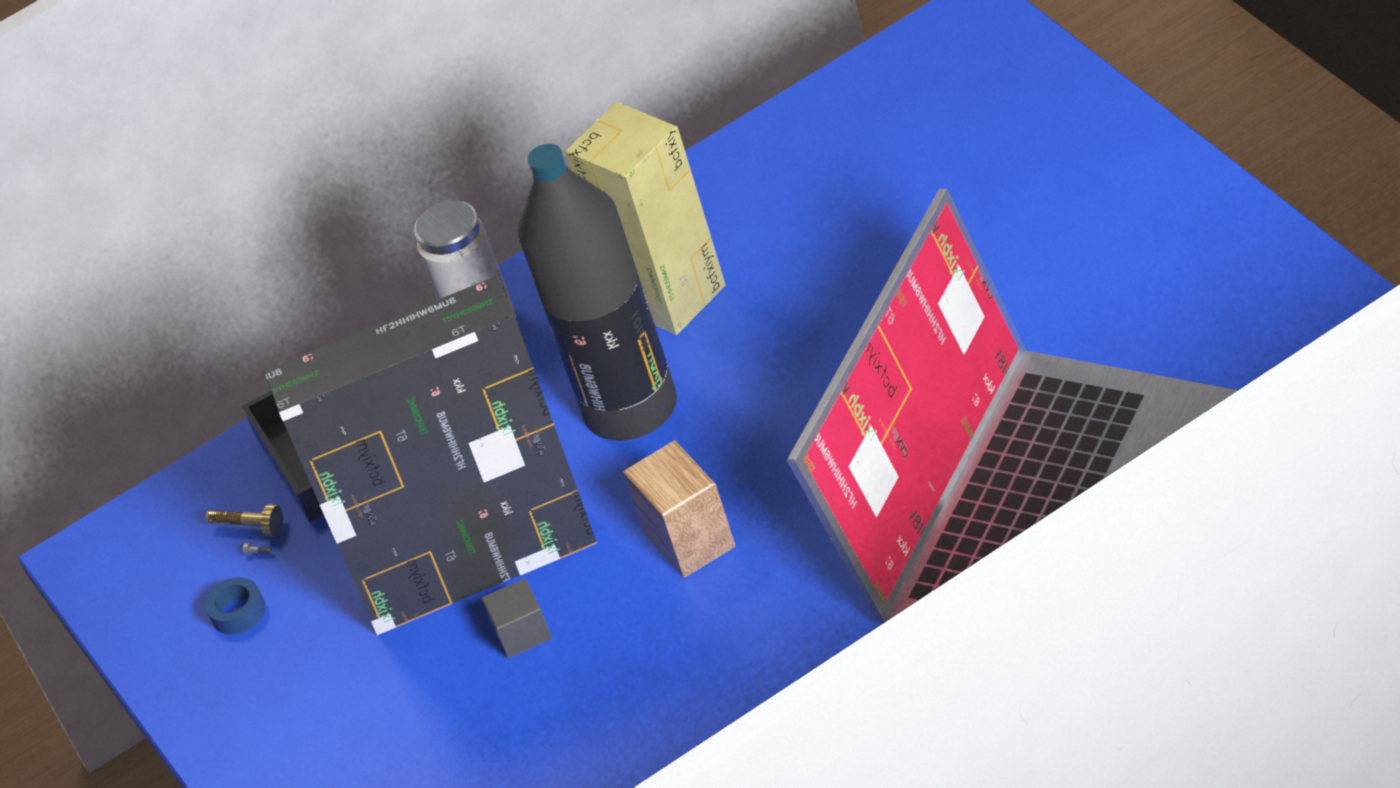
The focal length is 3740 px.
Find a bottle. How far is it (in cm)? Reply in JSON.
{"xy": [594, 301], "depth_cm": 321.7}
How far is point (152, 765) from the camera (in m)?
4.069
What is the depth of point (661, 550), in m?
3.233
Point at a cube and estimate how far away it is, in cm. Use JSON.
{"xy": [516, 618], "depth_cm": 316.8}
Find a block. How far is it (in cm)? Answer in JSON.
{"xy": [679, 508], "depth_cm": 315.9}
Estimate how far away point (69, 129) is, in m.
3.600
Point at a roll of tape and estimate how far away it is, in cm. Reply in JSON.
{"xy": [238, 617], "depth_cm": 327.0}
